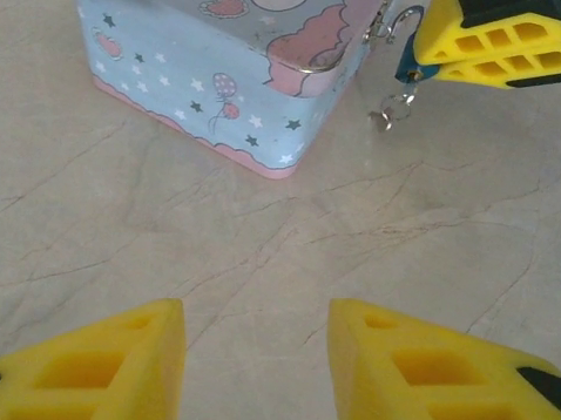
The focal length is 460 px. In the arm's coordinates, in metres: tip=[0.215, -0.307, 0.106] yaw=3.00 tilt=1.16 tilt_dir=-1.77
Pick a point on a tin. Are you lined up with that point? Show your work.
Tin: at (237, 20)
Spot straight below the gripper: (219, 413)
Gap right in the image ≈ -0.005 m (measured parallel to the ground, though from here the point appears right of the landing spot)
Gap up in the image ≈ 0.120 m
Image right, in the arm's axes = (cos(yaw), sin(yaw)) = (cos(3.00), sin(3.00)) = (-0.990, 0.141)
Image up, in the arm's axes = (-sin(yaw), cos(yaw)) = (-0.141, -0.990)
Move = gap right · image right + gap up · image up = -0.005 · (-0.990, 0.141) + 0.120 · (-0.141, -0.990) = (-0.012, -0.120) m
Goal = tip + move = (0.215, -0.307) + (-0.012, -0.120) = (0.203, -0.427) m
Length of the move = √((-0.012)² + (-0.120)²) = 0.121 m
Lined up (within 0.02 m)? 0.121 ≥ 0.02, so no
